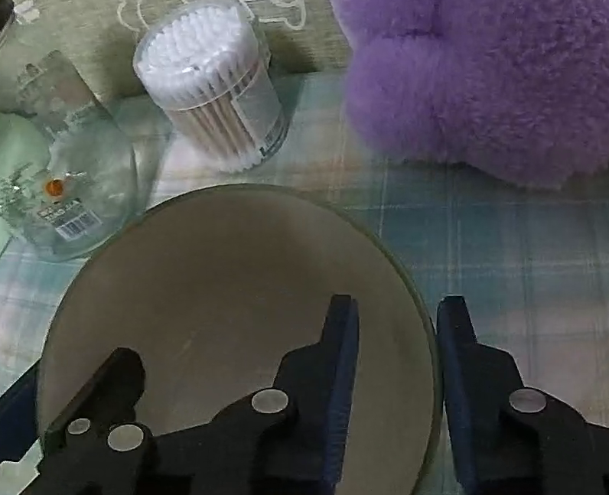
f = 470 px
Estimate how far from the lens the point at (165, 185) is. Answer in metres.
It's 0.259 metres away.
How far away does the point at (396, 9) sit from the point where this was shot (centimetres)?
Roughly 17.5 centimetres.
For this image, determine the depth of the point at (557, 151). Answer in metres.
That's 0.165 metres.
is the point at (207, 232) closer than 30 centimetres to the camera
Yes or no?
Yes.
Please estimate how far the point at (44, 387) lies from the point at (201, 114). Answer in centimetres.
It's about 13.6 centimetres.
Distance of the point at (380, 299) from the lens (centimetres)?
Depth: 12.6 centimetres.
